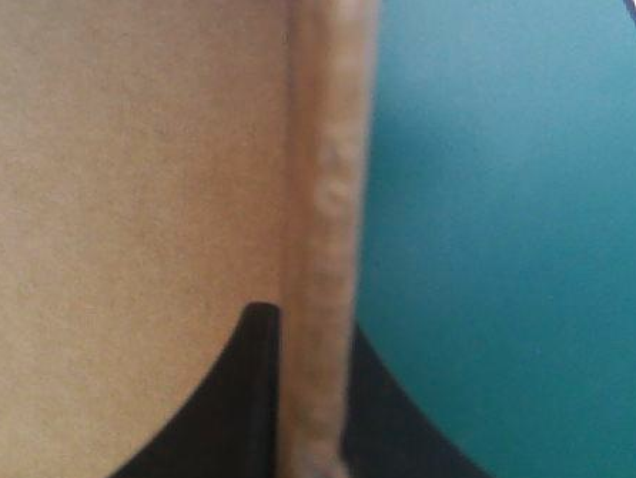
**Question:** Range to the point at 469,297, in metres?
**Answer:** 0.196 m

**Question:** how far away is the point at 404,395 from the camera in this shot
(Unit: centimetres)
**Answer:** 9.2 cm

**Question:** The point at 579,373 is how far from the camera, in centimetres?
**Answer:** 20.5 cm

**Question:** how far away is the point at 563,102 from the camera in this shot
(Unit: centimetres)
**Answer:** 17.6 cm

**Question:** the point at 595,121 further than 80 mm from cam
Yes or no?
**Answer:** yes

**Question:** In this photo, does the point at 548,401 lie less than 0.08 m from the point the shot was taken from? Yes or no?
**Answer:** no

